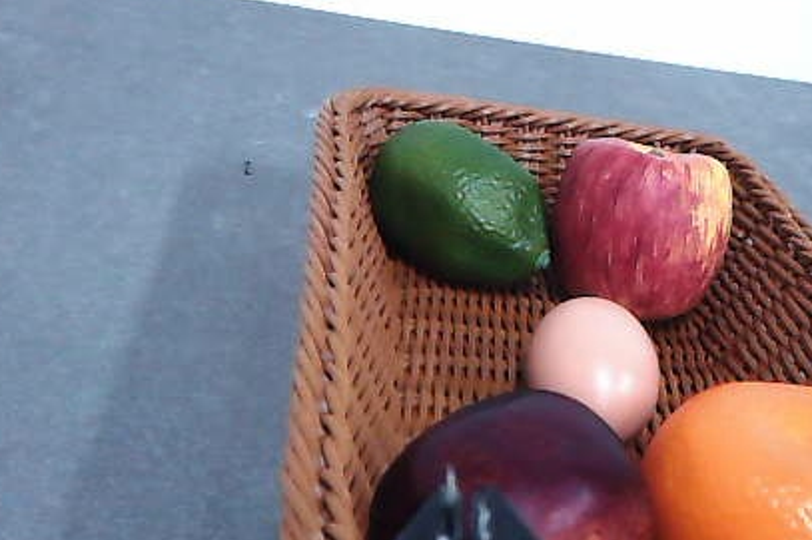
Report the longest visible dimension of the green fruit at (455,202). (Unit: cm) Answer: 8.1 cm
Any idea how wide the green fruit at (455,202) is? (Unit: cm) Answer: 5.6 cm
